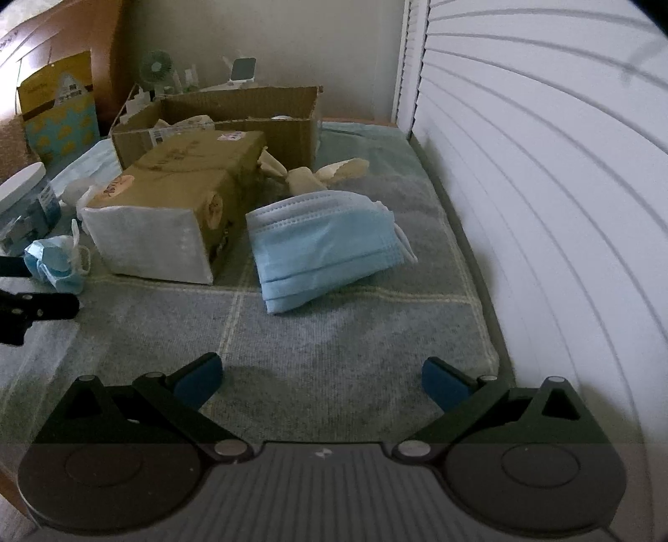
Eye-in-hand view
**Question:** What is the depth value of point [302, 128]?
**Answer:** 24.8 cm

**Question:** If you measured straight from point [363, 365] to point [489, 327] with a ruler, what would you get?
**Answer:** 9.3 cm

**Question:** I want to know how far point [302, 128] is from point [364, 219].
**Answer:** 13.6 cm

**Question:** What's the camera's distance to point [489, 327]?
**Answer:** 18.3 cm

